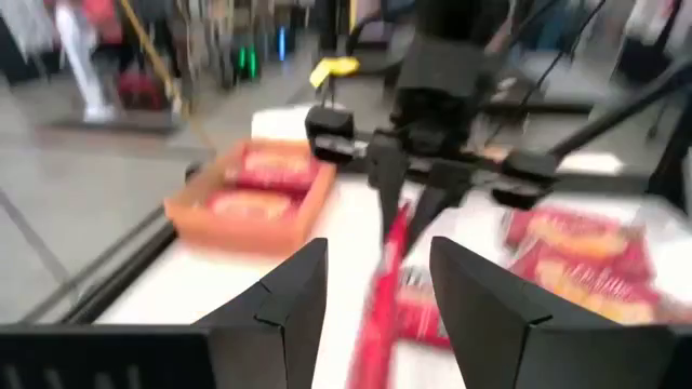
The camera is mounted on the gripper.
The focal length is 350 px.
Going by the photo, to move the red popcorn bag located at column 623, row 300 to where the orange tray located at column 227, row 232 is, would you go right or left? left
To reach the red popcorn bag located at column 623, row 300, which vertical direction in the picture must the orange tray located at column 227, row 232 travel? down
